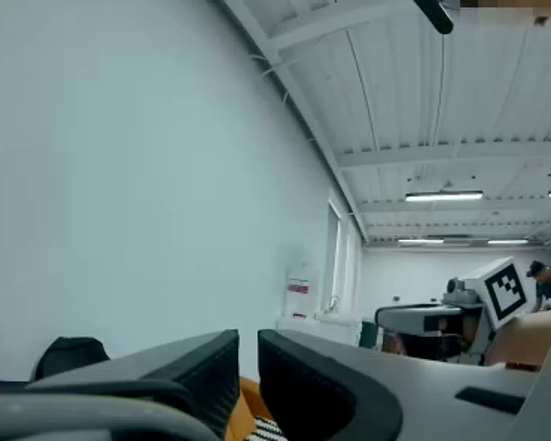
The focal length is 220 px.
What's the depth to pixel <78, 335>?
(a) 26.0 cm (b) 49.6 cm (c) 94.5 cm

b

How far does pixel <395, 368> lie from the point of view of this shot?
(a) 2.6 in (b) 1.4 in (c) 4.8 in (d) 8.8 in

a

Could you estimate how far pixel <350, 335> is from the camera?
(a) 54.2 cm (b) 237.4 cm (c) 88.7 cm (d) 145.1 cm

b

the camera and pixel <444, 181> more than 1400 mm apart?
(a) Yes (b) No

a

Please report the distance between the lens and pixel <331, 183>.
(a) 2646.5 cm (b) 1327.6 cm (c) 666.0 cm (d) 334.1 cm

d

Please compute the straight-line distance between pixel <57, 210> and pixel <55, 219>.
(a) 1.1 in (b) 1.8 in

a

